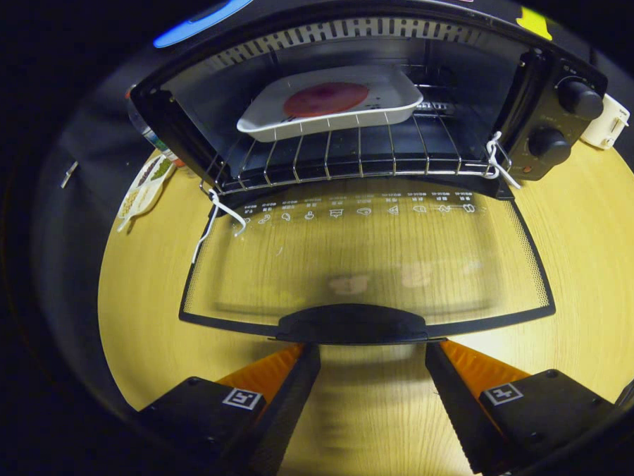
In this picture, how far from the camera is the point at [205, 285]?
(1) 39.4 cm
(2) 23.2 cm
2
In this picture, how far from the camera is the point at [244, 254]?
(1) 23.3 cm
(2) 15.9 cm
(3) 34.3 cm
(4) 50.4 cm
1
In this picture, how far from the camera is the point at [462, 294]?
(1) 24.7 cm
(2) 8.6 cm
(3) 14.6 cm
3
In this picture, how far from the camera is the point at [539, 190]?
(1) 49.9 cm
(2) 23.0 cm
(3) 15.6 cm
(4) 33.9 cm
3
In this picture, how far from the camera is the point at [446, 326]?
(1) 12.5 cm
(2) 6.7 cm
1
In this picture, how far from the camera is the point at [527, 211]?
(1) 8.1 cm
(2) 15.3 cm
2
